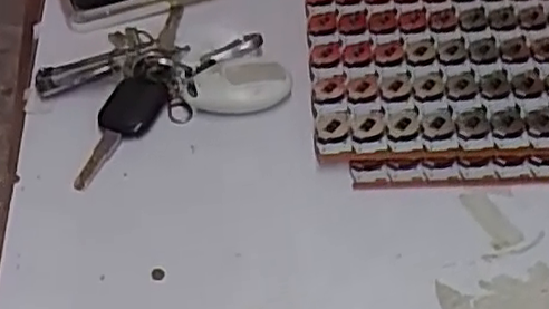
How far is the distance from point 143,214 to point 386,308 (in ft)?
0.415

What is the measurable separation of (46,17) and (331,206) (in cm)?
25.0

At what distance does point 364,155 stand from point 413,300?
8.2 centimetres

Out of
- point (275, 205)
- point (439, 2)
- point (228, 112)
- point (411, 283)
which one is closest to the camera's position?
point (411, 283)

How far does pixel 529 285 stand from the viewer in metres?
0.325

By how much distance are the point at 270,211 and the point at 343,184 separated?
0.038 metres

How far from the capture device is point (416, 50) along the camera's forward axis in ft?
1.369

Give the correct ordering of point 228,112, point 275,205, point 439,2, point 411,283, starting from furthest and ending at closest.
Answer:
1. point 439,2
2. point 228,112
3. point 275,205
4. point 411,283

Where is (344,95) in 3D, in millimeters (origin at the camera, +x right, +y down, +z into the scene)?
(37, -31, 393)

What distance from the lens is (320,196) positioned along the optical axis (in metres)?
0.364

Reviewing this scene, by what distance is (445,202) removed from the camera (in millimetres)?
361

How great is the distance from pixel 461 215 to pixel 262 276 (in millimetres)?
100

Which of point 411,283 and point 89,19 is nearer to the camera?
point 411,283

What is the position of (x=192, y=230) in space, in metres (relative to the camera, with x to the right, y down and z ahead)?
(-0.039, 0.036, 0.356)

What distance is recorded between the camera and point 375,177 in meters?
0.367

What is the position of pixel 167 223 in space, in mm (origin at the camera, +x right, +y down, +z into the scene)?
(-51, 33, 361)

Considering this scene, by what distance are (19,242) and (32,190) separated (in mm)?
33

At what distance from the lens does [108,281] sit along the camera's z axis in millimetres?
337

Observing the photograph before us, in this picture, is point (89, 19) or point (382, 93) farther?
point (89, 19)

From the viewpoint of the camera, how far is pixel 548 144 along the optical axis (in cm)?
37.1

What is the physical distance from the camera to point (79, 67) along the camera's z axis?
1.375ft

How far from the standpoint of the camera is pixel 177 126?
399 millimetres

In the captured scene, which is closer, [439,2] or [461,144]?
[461,144]
